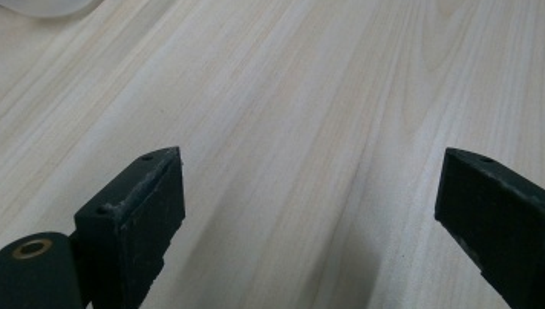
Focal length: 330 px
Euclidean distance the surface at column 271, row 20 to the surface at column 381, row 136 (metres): 0.080
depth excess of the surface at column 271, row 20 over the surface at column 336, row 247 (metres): 0.043
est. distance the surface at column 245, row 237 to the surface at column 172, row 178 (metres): 0.045
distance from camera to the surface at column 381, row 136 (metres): 0.144
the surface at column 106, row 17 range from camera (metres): 0.158
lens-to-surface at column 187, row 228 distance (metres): 0.122
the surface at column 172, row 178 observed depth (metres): 0.088
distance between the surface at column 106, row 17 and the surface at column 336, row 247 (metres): 0.147
